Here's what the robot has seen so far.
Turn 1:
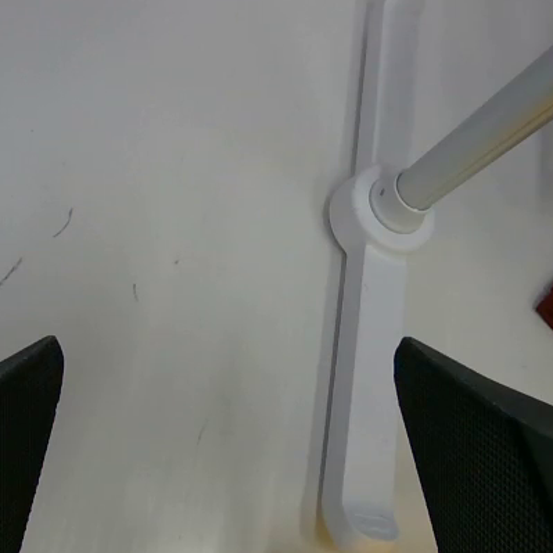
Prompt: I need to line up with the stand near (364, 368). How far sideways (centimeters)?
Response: 7 centimeters to the right.

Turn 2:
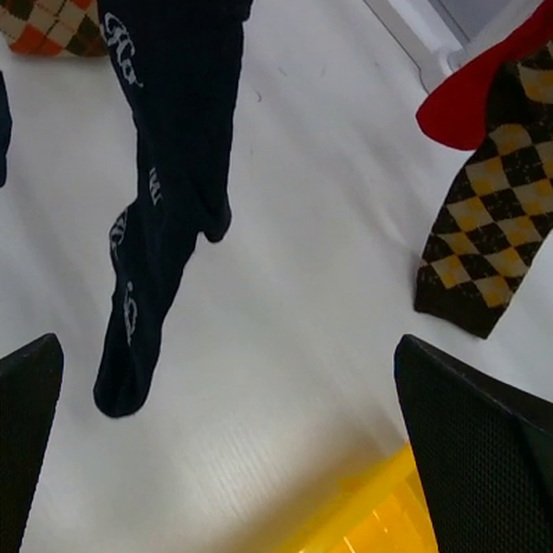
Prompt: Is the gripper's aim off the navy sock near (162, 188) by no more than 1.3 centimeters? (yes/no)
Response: No.

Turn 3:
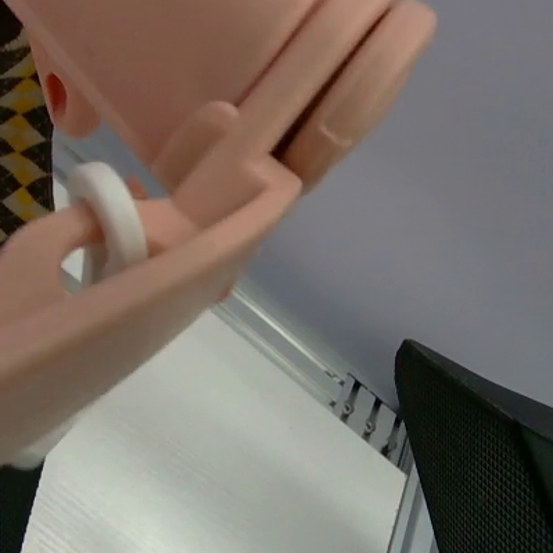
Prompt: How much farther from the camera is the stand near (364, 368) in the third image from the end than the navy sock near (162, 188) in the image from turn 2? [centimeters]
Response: 12 centimeters.

